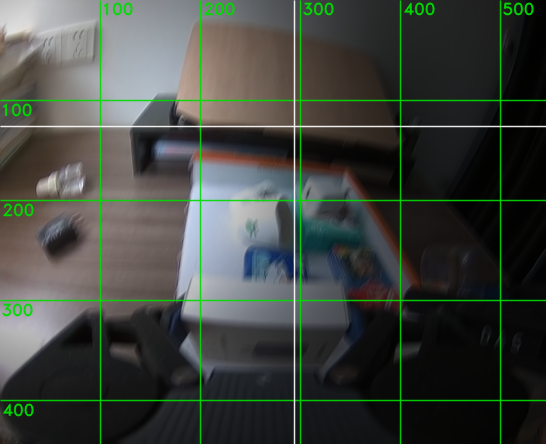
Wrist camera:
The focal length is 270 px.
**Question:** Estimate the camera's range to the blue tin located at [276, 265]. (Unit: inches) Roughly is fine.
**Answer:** That's 9 inches.

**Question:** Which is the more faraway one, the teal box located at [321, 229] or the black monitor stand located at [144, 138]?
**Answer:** The black monitor stand is further.

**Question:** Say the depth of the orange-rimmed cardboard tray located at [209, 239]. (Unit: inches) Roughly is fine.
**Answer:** Roughly 11 inches.

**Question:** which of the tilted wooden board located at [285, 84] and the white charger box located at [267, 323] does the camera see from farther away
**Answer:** The tilted wooden board is the farther one.

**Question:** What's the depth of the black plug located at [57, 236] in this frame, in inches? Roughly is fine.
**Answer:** Roughly 9 inches.

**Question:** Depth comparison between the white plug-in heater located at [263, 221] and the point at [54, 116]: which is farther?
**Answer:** The point at [54, 116], by depth.

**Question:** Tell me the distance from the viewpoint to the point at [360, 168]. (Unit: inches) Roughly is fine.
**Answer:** 19 inches.

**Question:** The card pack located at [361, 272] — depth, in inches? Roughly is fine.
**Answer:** Around 11 inches.

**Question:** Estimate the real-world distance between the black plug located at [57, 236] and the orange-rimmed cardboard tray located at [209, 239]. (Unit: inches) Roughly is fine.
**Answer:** ~7 inches

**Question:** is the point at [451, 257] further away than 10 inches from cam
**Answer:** No.

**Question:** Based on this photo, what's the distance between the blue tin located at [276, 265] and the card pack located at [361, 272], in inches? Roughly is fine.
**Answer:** ~4 inches

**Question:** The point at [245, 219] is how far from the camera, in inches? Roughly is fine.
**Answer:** 11 inches from the camera.

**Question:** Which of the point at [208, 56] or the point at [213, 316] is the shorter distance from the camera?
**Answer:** I'd say the point at [213, 316].

